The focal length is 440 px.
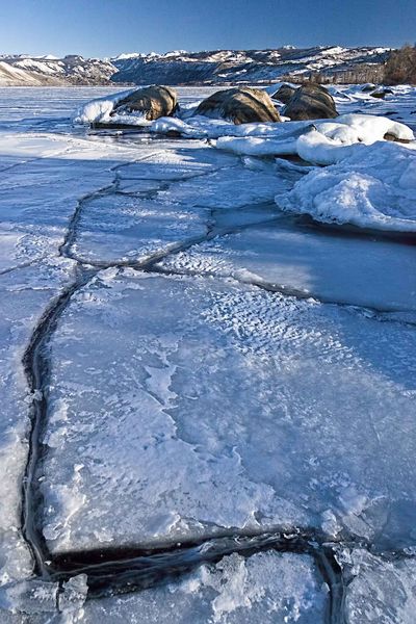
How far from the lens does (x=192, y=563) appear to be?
661 millimetres

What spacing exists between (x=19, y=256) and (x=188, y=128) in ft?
19.1

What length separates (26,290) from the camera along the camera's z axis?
5.12 ft

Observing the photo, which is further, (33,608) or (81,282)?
(81,282)

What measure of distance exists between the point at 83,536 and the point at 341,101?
46.7 ft

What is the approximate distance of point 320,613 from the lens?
0.60 meters

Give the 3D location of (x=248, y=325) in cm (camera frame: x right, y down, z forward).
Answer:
(12, 4, 133)

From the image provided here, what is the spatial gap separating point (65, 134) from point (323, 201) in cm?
525

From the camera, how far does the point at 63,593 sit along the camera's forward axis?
0.62 m

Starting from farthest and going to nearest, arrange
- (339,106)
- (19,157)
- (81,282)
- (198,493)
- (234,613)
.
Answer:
(339,106) → (19,157) → (81,282) → (198,493) → (234,613)

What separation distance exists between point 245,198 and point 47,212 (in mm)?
1278

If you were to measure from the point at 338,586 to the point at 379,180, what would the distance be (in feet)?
7.92

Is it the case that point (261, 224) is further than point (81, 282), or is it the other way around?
point (261, 224)

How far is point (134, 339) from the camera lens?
49.4 inches

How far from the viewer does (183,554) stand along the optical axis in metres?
0.67

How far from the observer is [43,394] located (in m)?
1.02

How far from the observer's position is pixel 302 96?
28.2 feet

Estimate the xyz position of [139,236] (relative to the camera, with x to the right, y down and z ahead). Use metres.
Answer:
(-0.33, -0.36, 2.14)

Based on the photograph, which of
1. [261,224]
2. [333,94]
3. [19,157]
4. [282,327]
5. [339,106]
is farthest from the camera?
[333,94]

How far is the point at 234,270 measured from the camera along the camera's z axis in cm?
172

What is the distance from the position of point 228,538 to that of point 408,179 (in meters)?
2.41

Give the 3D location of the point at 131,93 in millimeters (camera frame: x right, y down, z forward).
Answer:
(-1505, -4311, 8727)
